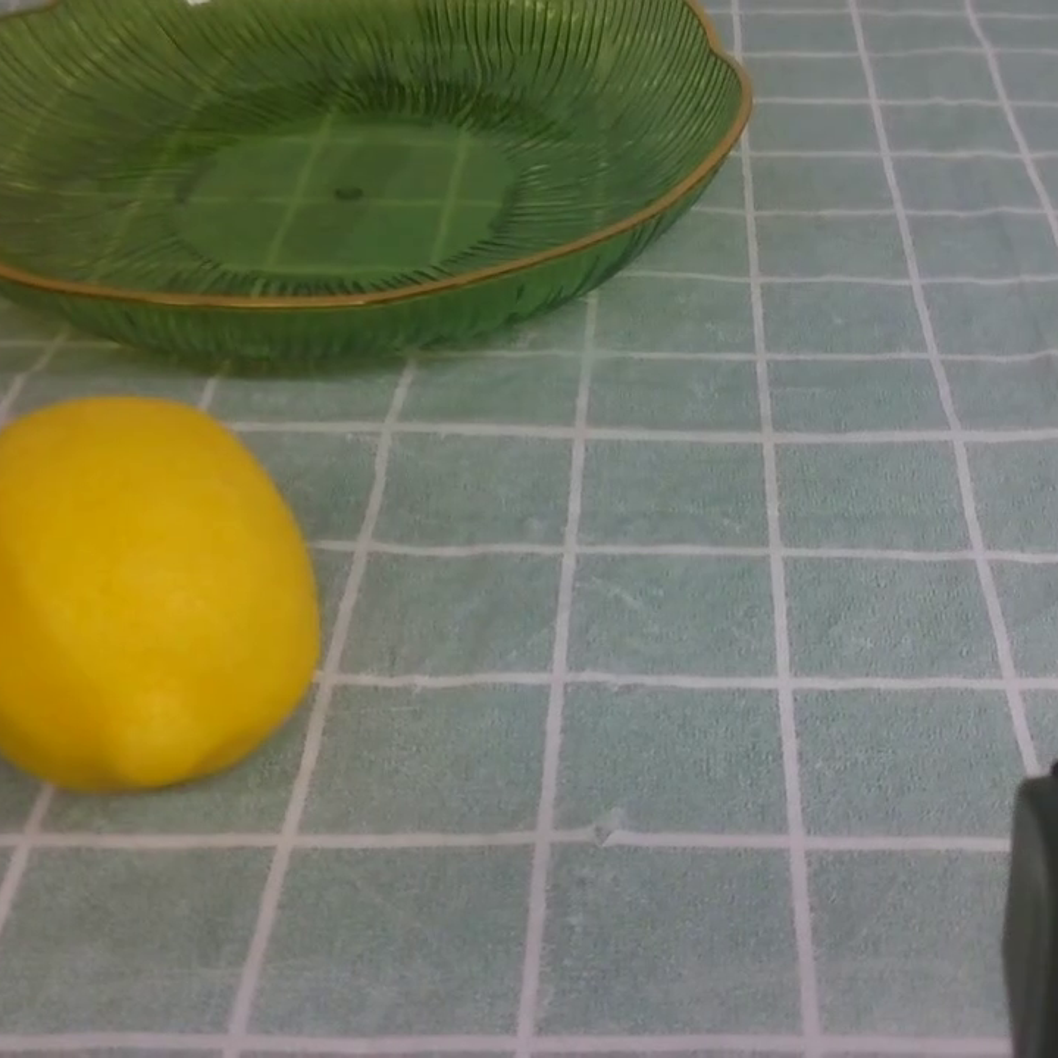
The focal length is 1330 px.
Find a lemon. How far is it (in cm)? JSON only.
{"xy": [121, 570], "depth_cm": 23.2}
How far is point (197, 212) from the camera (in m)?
0.429
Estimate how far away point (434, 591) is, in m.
0.302
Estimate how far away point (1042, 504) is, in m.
0.328
